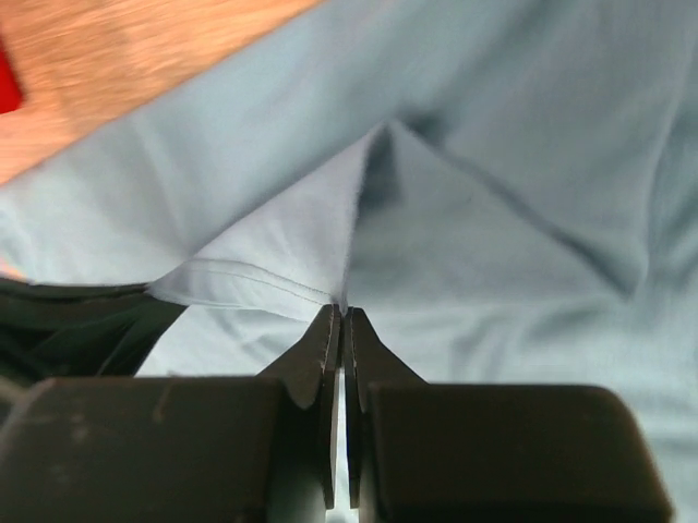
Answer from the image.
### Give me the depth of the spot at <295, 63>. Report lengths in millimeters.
168

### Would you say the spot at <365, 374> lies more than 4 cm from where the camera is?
yes

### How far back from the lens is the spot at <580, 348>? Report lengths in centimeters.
15.6

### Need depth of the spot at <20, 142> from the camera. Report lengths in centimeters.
35.7

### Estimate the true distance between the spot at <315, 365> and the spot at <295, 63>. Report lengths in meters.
0.128

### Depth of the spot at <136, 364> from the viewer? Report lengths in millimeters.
251

